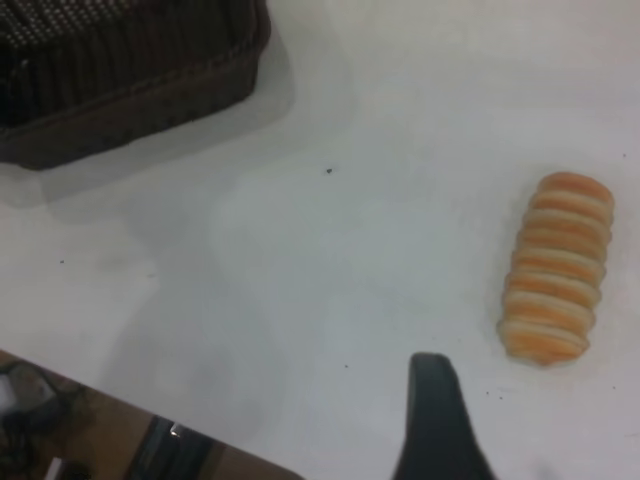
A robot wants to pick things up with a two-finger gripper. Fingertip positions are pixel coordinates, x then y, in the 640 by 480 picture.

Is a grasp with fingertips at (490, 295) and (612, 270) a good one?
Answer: Yes

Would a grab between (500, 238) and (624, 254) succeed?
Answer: Yes

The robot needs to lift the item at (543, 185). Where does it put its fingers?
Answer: [[494, 257], [616, 286]]

